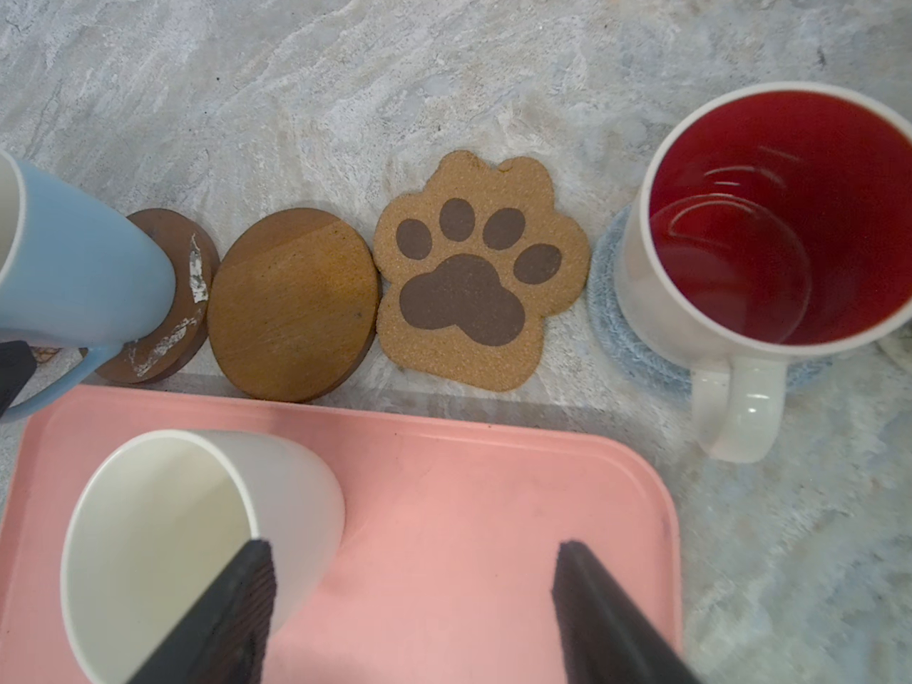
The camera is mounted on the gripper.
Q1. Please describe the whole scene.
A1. A row of coasters rests on a grey, stone-patterned surface, including a paw-shaped one and a round wooden one that are both empty. A light blue mug stands on a coaster at the left, and a white mug with a red interior stands on another at the right. In the foreground, a white cup sits on a pink tray, with dark gripper fingers visible at the lower edge.

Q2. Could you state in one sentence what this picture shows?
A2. The picture shows mugs and coasters on a grey patterned surface beside a pink tray that holds a white cup.

Q3. how far to the dark wooden coaster at (179, 310) from the fingertips
A3. 0.25 m.

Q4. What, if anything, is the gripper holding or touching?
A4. The gripper does not appear to be holding anything, although one finger overlaps the white cup in the view.

